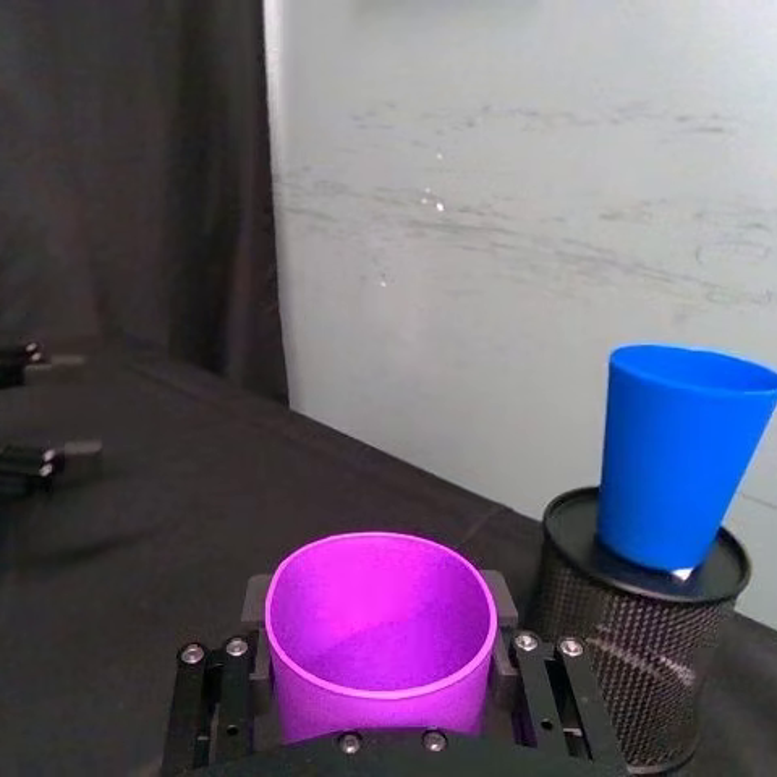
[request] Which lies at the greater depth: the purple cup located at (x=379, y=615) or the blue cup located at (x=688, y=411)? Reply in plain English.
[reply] Between the purple cup located at (x=379, y=615) and the blue cup located at (x=688, y=411), the object deeper in the scene is the blue cup.
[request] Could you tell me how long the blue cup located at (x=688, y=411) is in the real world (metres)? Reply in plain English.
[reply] In real life, the blue cup located at (x=688, y=411) is about 0.097 m long.
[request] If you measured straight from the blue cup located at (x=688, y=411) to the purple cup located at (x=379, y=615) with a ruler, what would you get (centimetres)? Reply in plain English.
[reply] The vector from the blue cup located at (x=688, y=411) to the purple cup located at (x=379, y=615) has a length of 14.3 cm.
